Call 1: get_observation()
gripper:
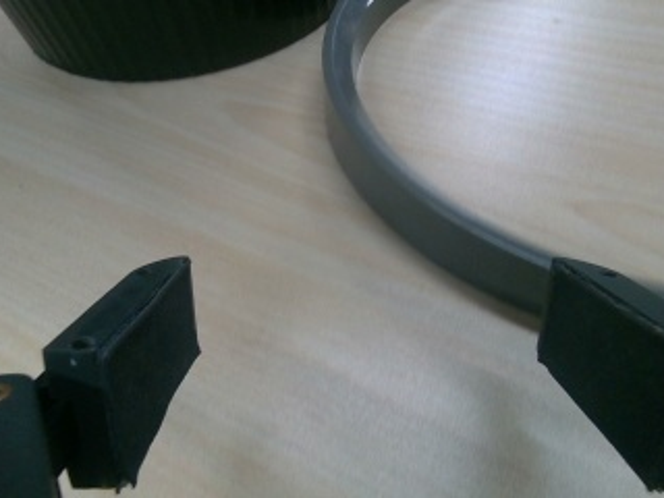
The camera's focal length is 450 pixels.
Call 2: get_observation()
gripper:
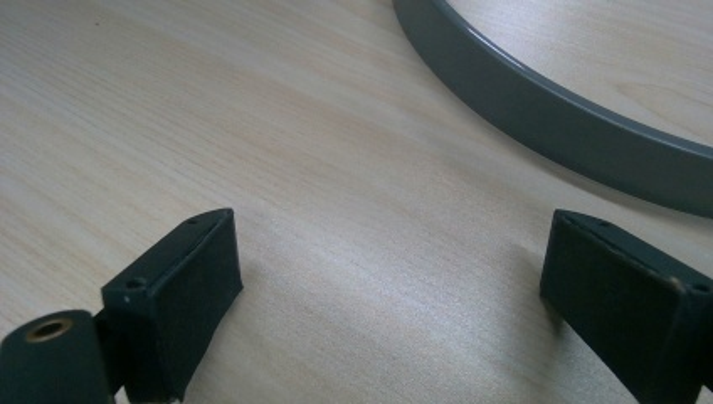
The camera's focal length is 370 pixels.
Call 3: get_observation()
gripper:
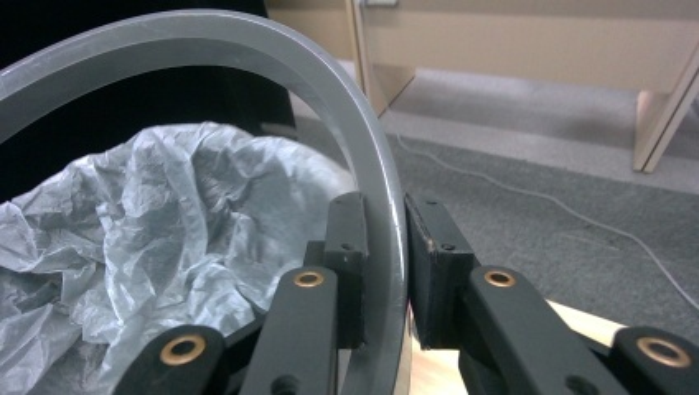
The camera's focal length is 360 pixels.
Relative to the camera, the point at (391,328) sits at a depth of 8.3 cm.
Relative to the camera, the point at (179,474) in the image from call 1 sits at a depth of 11.6 cm.
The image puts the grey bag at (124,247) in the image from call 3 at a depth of 23.0 cm.
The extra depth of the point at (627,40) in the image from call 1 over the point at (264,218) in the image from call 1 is 4.6 cm.
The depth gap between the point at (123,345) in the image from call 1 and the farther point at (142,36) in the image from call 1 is 13.2 cm.
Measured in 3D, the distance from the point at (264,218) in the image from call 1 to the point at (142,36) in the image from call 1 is 10.9 cm.
